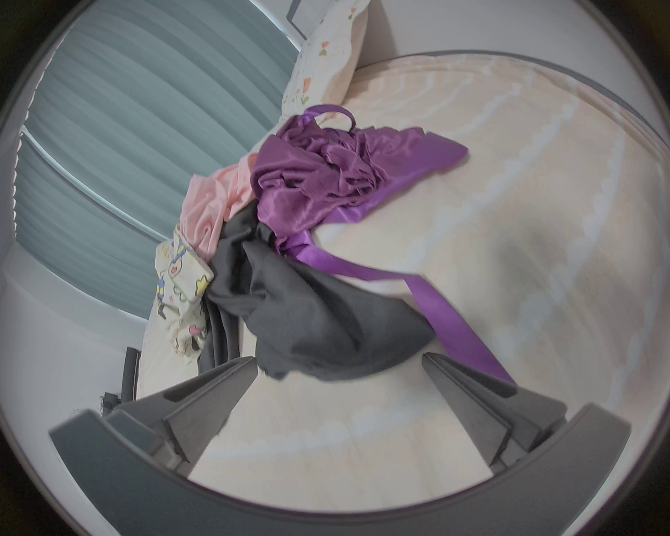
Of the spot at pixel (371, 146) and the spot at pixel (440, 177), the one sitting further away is the spot at pixel (371, 146).
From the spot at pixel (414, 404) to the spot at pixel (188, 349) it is twelve inches.
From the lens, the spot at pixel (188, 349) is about eight inches away.
